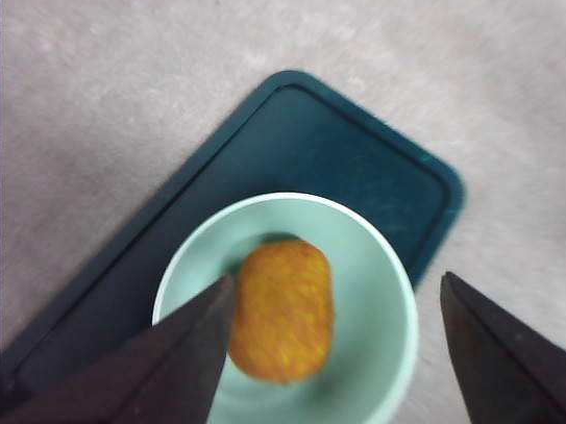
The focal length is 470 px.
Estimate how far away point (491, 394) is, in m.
0.092
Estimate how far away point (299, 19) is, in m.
0.370
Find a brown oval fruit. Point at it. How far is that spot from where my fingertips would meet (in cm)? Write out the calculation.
Where the fingertips would meet: pixel (343, 288), depth: about 12.3 cm
Brown oval fruit: pixel (281, 310), depth: about 23.1 cm
Ahead = object depth - fingertip depth = 23.1 - 12.3 = 10.8 cm
Right of the fingertips: about -2.9 cm
Down from the fingertips: about 3.7 cm
Total distance = sqrt(ahead^2 + right^2 + down^2) = sqrt(10.8^2 + (-2.9)^2 + 3.7^2) = 11.8 cm
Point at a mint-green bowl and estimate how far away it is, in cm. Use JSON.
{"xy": [393, 269], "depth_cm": 24.2}
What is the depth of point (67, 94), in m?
0.314
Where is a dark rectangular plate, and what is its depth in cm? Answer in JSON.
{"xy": [312, 143], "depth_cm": 32.4}
